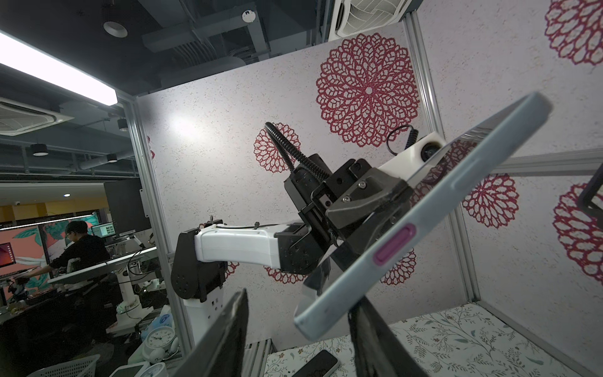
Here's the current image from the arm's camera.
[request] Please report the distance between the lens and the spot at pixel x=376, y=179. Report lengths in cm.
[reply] 19.6 cm.
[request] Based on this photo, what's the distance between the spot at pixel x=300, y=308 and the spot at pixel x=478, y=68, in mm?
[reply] approx 729 mm
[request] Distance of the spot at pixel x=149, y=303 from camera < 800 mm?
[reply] Nope
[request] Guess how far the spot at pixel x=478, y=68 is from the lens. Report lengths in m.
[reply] Estimated at 0.547 m.
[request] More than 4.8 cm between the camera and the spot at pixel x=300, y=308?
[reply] Yep
